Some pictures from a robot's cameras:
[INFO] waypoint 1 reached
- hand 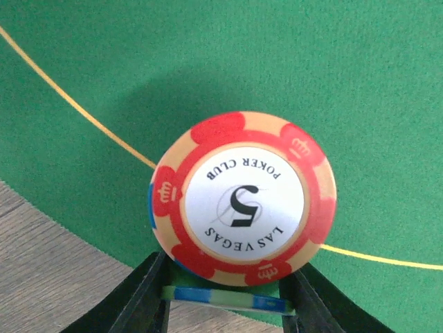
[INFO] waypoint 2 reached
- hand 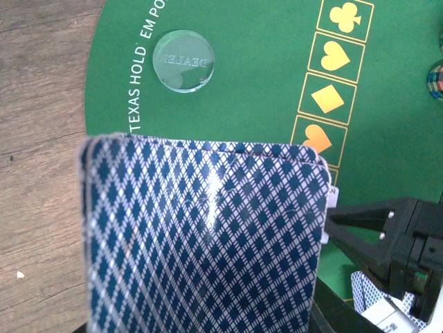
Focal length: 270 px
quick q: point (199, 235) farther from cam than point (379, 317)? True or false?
false
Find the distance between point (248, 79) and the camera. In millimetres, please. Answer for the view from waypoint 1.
81 mm
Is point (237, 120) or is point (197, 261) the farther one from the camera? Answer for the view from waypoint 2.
point (237, 120)
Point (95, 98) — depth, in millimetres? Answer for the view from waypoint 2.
266 mm
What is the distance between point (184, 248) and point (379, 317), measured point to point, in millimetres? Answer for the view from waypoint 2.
170 mm
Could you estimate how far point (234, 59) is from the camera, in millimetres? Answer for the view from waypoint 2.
276 mm
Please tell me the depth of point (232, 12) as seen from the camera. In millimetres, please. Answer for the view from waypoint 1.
77 mm
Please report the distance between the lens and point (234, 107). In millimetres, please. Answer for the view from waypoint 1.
84 mm
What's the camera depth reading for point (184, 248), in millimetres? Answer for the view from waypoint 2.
62 mm
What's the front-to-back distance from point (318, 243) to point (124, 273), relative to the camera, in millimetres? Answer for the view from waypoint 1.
35 mm
